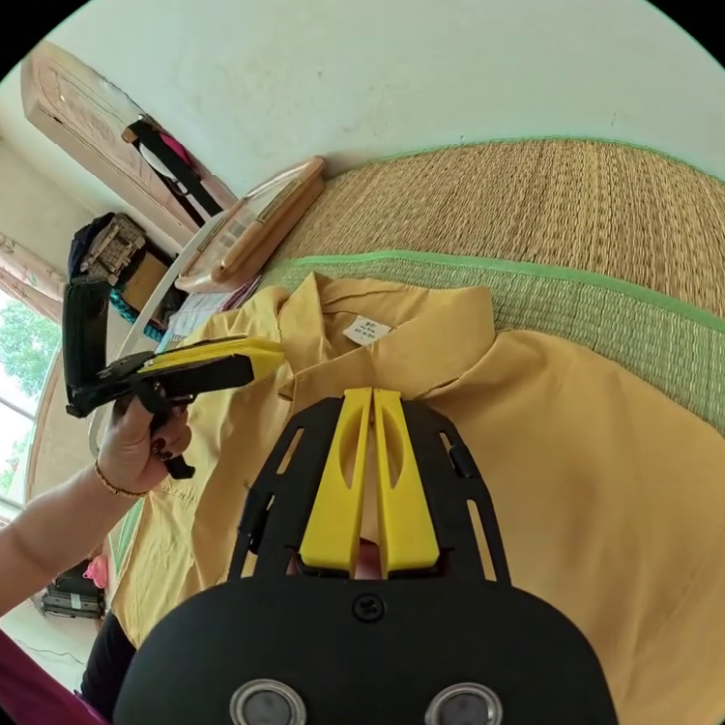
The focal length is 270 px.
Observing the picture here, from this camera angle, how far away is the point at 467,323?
0.185 meters

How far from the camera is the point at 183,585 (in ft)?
0.794

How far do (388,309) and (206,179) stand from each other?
1.063m

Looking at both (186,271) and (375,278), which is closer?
(375,278)

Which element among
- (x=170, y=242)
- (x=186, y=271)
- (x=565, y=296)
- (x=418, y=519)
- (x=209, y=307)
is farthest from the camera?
(x=170, y=242)

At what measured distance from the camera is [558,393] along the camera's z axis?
0.493 ft

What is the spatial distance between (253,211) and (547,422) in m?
0.825

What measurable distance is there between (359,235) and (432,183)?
0.473 feet

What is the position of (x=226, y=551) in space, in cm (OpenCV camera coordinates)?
(-16.0, 21.1, 24.1)

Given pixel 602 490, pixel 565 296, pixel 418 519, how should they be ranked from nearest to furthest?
pixel 418 519 → pixel 602 490 → pixel 565 296

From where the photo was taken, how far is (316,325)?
279 mm

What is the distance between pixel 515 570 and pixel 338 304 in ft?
0.998

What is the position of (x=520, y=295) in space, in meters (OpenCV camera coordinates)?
(0.139, -0.063, 0.215)

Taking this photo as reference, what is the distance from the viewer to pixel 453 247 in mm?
285

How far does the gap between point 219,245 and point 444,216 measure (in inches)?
25.41

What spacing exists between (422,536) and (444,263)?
0.277 metres

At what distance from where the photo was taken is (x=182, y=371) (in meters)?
0.176

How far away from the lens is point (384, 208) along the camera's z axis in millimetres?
403

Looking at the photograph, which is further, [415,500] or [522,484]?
[522,484]

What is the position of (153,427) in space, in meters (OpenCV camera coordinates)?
(-0.181, 0.050, 0.189)

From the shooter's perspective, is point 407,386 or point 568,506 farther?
point 407,386

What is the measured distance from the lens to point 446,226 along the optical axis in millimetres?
307

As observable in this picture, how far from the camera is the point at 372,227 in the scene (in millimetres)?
391
